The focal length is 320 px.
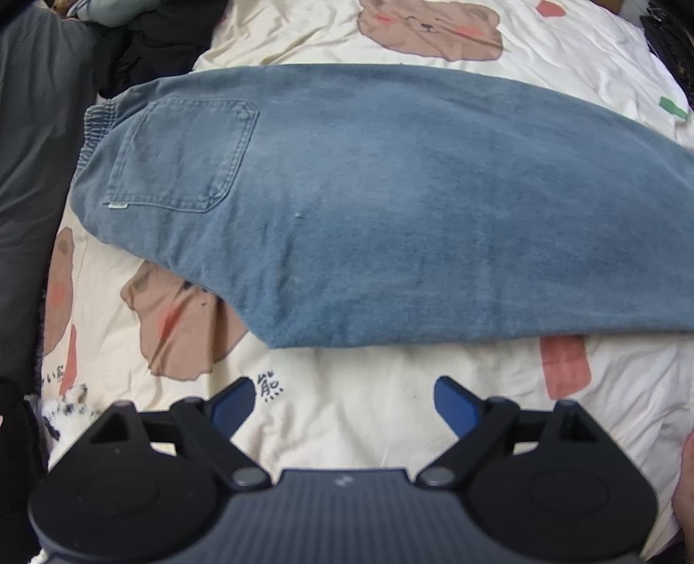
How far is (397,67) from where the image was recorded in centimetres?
26.4

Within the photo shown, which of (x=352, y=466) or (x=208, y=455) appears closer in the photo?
(x=208, y=455)

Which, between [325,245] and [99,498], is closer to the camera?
[99,498]

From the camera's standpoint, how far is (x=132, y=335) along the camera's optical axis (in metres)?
0.30

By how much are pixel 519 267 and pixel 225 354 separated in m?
0.25

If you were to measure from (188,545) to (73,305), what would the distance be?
465 millimetres

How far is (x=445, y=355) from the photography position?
23.3 cm

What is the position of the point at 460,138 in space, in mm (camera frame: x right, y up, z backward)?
(104, 151, -243)

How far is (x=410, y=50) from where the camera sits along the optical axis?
28.4 cm

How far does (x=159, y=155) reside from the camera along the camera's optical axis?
0.28 meters

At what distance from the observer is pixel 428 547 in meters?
0.04

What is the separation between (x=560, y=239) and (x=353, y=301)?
0.579 feet

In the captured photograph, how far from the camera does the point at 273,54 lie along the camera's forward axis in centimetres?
31.3

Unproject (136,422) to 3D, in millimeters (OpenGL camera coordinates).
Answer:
(-60, -33, -76)

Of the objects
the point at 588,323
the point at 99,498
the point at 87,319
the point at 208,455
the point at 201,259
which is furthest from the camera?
the point at 87,319

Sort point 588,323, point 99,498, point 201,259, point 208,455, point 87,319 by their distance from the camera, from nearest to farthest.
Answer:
1. point 99,498
2. point 208,455
3. point 588,323
4. point 201,259
5. point 87,319

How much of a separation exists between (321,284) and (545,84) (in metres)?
0.34

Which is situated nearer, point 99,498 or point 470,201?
point 99,498

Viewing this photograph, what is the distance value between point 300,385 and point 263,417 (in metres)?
0.04

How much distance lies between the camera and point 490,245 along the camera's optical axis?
0.737ft

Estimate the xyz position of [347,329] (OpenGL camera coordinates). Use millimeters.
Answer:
(3, -14, -229)

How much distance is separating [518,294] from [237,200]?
253 millimetres

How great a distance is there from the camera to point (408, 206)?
24.2 cm
